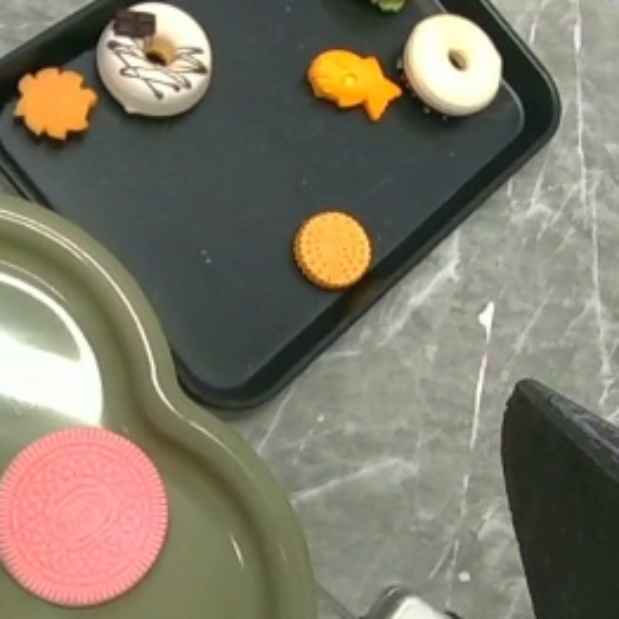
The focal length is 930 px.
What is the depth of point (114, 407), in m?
0.249
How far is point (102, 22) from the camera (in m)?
0.552
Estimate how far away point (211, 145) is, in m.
0.566
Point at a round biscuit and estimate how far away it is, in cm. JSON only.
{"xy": [334, 249], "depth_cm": 56.2}
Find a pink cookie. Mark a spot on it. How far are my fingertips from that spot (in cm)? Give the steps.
Where the fingertips would meet: pixel (231, 392), depth ≈ 14.9 cm
Pink cookie: pixel (79, 516), depth ≈ 23.6 cm
Forward = object depth - fingertip depth = 23.6 - 14.9 = 8.7 cm
Right of the fingertips ≈ -4.2 cm
Down from the fingertips ≈ 4.2 cm
Distance = sqrt(forward^2 + right^2 + down^2) = sqrt(8.7^2 + (-4.2)^2 + 4.2^2) = 10.5 cm
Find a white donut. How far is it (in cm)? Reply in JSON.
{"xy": [457, 64], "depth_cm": 62.0}
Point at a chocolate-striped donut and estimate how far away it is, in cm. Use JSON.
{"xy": [154, 60], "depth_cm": 54.0}
